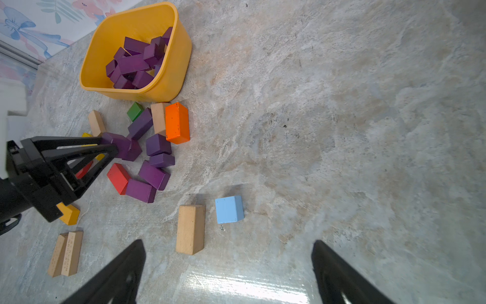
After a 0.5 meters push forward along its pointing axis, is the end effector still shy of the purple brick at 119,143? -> no
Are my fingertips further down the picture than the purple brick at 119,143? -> yes
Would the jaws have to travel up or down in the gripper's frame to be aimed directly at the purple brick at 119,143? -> down
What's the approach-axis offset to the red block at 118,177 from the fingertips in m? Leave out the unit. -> 0.234
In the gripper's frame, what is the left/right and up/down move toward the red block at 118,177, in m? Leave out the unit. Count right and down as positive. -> (-0.241, 0.118)
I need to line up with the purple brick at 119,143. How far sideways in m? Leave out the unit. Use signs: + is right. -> -0.220
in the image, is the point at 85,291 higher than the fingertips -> no
